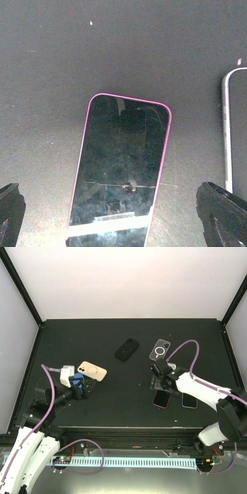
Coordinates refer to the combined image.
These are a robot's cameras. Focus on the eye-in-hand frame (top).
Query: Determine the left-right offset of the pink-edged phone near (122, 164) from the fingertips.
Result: right 1.2 centimetres
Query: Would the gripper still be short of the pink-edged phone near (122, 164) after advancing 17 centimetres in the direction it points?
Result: no
